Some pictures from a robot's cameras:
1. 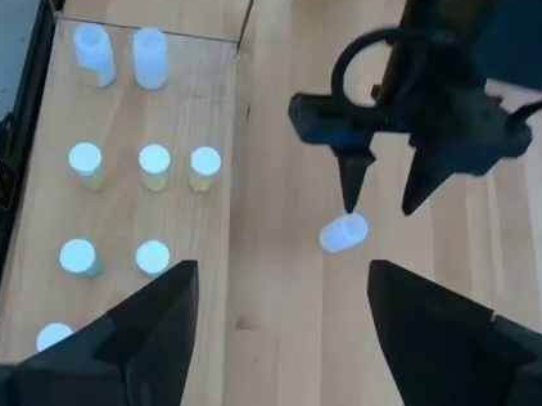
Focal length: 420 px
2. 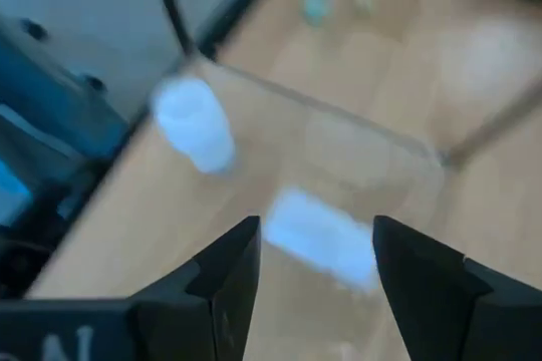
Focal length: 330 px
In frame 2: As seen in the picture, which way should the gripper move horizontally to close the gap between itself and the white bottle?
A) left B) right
A) left
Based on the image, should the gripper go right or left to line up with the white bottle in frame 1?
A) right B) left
B) left
